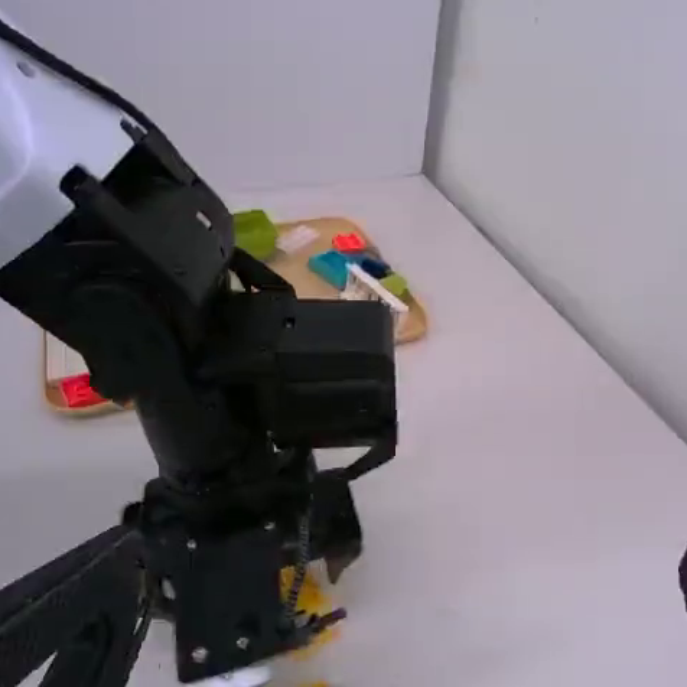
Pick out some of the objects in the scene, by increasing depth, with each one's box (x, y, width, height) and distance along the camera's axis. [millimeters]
1. red block: [332, 232, 35, 21]; 725 mm
2. white block: [276, 225, 43, 29]; 744 mm

